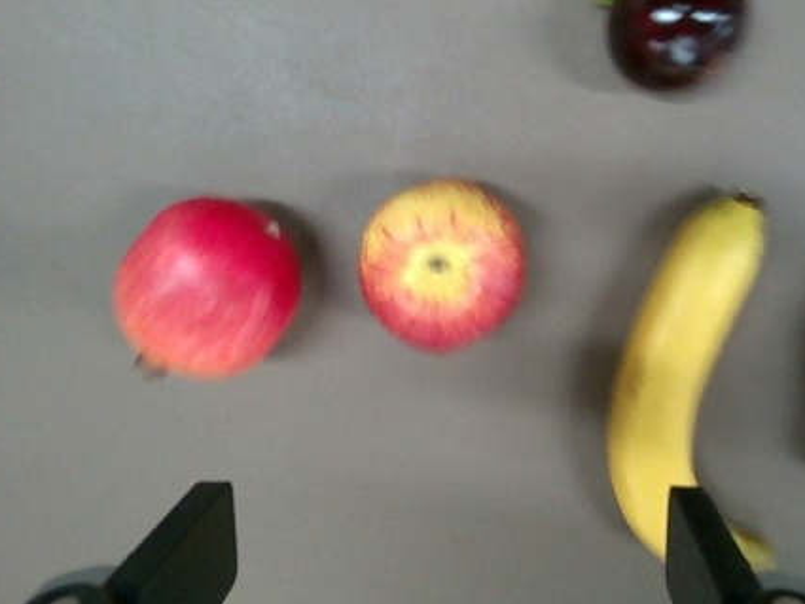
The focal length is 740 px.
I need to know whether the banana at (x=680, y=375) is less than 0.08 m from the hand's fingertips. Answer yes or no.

No.

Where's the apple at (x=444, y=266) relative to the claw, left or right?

Left.

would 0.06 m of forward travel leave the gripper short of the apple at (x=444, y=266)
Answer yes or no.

Yes.

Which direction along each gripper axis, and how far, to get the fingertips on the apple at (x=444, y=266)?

Left by 0.011 m, then up by 0.043 m, then forward by 0.138 m.

